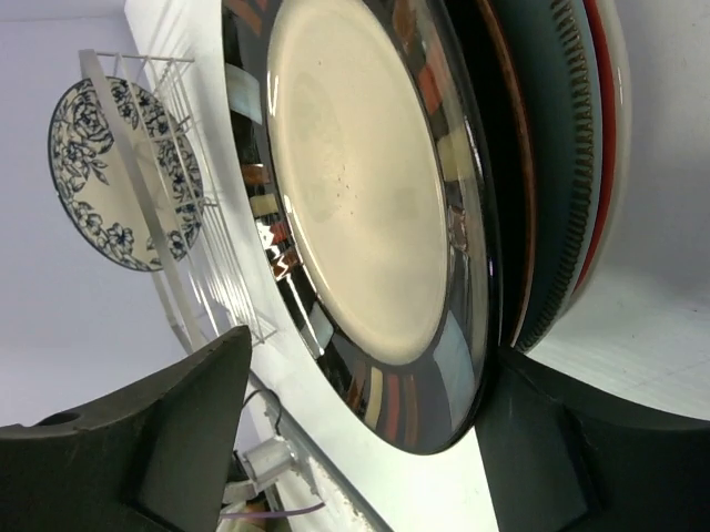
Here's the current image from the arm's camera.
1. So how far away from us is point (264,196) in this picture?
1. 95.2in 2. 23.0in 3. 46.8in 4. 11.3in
4
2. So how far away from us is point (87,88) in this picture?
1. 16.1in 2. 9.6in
1
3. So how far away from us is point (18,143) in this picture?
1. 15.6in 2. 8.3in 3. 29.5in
3
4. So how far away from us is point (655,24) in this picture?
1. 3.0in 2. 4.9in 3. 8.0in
2
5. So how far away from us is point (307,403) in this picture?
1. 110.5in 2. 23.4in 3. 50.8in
2
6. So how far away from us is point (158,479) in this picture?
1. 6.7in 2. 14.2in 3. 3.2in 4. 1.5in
3
